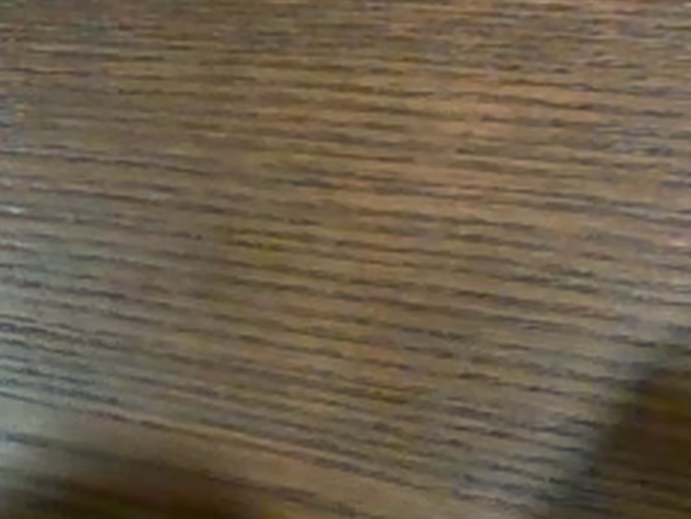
Is the camera more than 0.04 m away from the spot at pixel (647, 229)? (yes/no)
Answer: yes
How far from the spot at pixel (647, 229) is the spot at pixel (303, 40)? (Unit: meters) Round it.
Answer: approx. 0.04 m
Along the viewing direction, how far away is the spot at pixel (232, 143)? (Unit: meters) Round it.
Answer: approx. 0.11 m
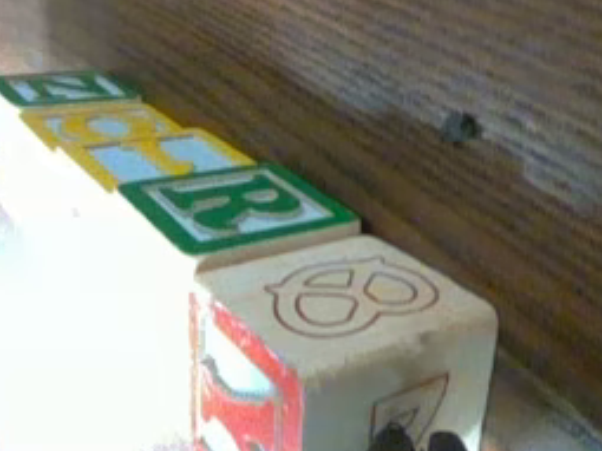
Is the camera more than 0.065 m away from the spot at pixel (286, 201)? (yes/no)
Answer: yes
How far from the spot at pixel (367, 10) is the spot at pixel (499, 93)? (Unit: meters) Round it.
Answer: approx. 0.03 m
Along the viewing direction, how far away is the spot at pixel (596, 416)? (Unit: meters) Round it.
Answer: approx. 0.09 m
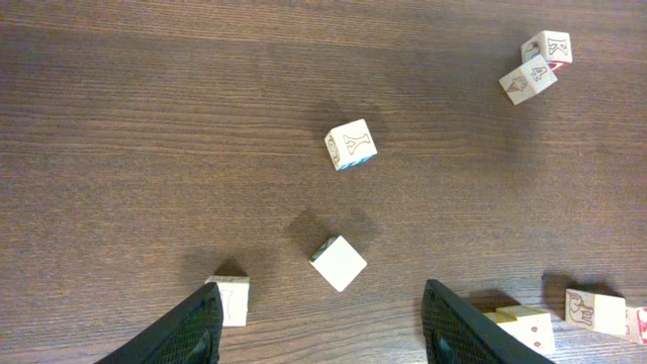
Is the camera more than 0.4 m away from the spot at pixel (199, 202)? (yes/no)
Answer: no
How far from the spot at pixel (334, 212) is the spot at pixel (583, 193)? (Unit: meters) Round it.
Answer: approx. 0.26 m
Along the viewing direction, how far away is the spot at pixel (559, 44)? (Unit: meters) Round it.
Answer: approx. 0.31 m
